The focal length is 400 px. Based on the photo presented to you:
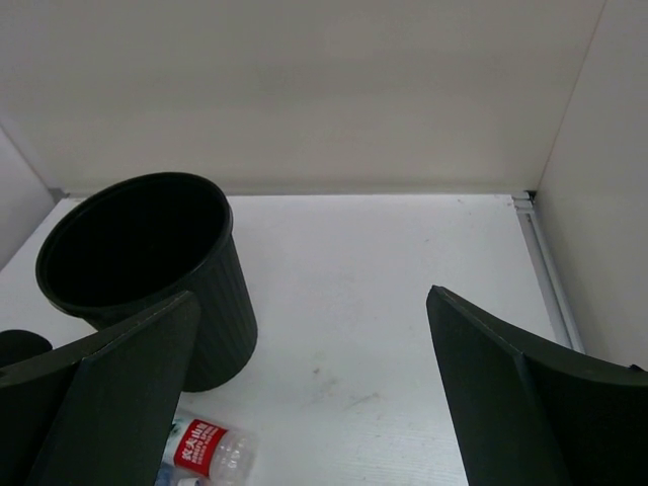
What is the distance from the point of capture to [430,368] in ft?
2.02

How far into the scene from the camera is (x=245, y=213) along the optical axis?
0.91 metres

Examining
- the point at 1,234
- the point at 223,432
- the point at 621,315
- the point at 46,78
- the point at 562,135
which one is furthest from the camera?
the point at 1,234

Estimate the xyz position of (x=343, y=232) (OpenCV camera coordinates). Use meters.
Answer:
(0.037, -0.028, 0.835)

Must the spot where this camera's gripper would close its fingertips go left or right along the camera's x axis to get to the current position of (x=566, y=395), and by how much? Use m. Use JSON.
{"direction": "right", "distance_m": 0.044}

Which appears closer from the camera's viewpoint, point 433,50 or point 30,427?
point 30,427

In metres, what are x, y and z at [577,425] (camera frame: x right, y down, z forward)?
(0.039, 0.028, 0.061)

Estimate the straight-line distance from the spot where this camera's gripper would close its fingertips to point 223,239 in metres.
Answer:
0.35

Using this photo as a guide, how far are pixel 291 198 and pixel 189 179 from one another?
380 millimetres

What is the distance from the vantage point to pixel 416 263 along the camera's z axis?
75.8 centimetres

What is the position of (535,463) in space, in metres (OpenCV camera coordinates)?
(0.040, 0.041, 0.076)

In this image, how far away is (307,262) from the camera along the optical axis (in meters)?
0.79

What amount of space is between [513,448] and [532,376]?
19 mm

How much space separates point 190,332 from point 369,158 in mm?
769

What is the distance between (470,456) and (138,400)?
90mm

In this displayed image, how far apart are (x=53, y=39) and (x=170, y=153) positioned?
11.47 inches

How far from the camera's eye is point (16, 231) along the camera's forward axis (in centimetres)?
97.9

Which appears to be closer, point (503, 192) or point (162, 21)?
point (162, 21)

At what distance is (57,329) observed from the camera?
73.6 centimetres

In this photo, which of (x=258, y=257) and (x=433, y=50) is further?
(x=258, y=257)

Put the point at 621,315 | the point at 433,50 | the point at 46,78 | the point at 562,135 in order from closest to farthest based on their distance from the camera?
the point at 621,315 → the point at 433,50 → the point at 562,135 → the point at 46,78

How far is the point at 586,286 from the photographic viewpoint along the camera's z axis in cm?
67.8

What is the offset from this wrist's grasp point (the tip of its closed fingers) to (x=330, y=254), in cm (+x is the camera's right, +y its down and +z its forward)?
(1.4, -0.2, 64.7)

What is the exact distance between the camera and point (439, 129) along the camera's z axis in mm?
795

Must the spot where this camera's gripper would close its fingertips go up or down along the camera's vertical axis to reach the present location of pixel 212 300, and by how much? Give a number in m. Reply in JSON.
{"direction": "down", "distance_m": 0.048}

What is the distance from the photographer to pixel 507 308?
2.207 feet

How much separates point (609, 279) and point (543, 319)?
113 millimetres
